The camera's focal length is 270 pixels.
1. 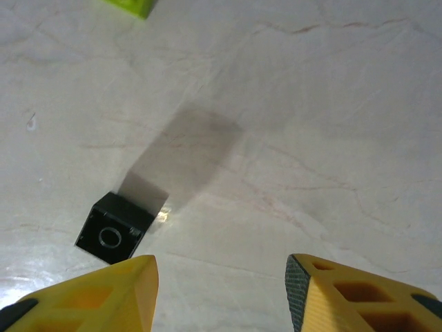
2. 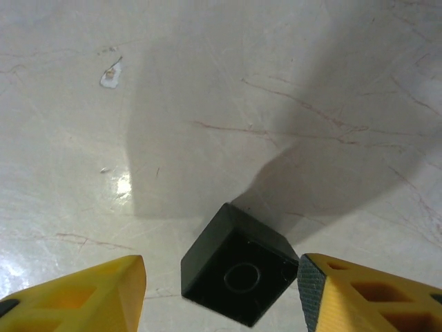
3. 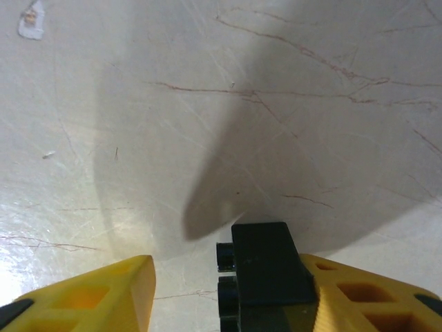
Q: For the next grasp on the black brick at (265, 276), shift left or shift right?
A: right
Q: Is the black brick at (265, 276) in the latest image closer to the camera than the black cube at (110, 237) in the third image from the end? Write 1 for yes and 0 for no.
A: 1
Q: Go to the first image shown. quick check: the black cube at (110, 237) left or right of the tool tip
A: left
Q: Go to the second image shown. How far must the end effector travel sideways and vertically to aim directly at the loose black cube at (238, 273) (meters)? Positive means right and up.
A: [0.006, -0.004]
